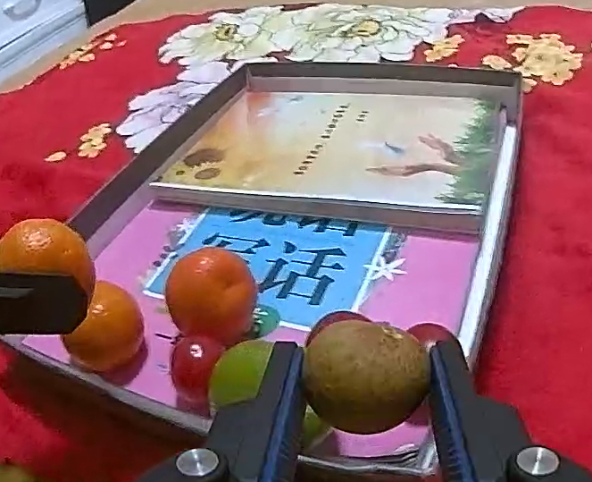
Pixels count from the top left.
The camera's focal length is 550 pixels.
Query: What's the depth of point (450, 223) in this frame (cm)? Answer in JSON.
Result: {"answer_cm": 27.5}
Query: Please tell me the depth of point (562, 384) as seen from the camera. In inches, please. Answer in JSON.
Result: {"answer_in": 7.5}
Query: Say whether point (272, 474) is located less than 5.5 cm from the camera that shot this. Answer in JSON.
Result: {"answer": false}
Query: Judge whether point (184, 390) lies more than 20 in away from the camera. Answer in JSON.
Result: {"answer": false}
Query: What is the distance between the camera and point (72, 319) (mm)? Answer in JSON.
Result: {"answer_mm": 160}
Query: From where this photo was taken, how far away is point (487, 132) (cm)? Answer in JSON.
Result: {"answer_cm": 33.2}
